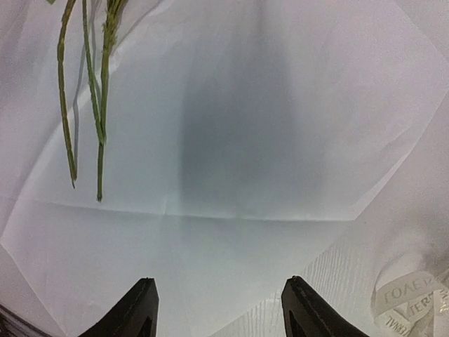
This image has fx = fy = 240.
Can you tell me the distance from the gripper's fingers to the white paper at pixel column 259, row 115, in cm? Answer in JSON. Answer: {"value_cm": 13.3}
